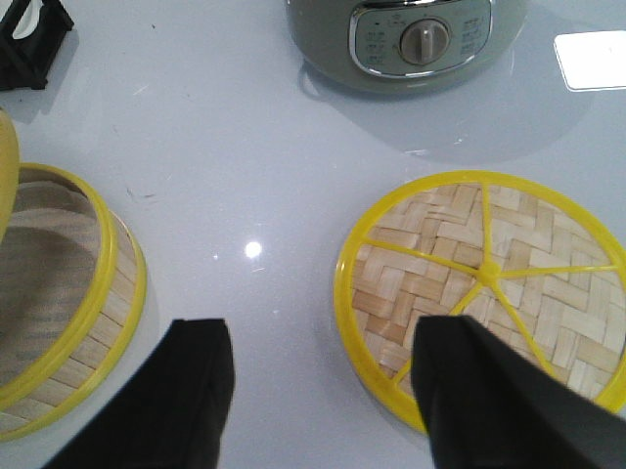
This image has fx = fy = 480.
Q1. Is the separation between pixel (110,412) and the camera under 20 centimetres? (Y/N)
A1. Y

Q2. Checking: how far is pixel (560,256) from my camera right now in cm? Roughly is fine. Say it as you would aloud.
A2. Thirty-five centimetres

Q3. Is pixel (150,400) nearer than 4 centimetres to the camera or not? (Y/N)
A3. N

